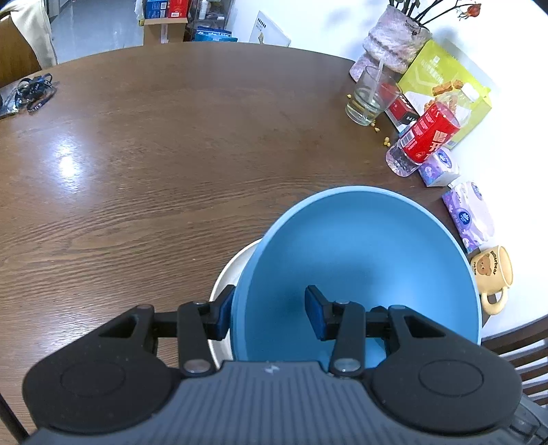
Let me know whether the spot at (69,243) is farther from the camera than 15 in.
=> Nope
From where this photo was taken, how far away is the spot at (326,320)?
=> ~9.4 cm
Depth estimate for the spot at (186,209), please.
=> ~28.1 cm
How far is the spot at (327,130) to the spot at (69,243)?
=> ~42.5 cm
